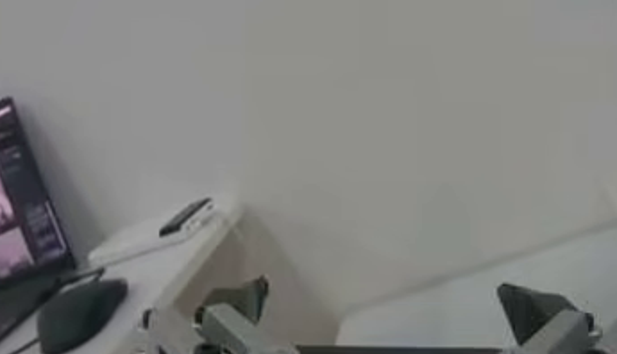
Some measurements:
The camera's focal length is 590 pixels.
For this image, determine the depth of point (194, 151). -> 79.3 cm.
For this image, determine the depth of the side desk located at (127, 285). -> 67.0 cm.
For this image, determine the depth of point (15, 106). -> 83.8 cm.
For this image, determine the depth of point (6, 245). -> 86.3 cm.
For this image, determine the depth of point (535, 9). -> 62.6 cm.
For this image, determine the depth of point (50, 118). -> 83.3 cm.
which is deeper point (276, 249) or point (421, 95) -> Point (276, 249).
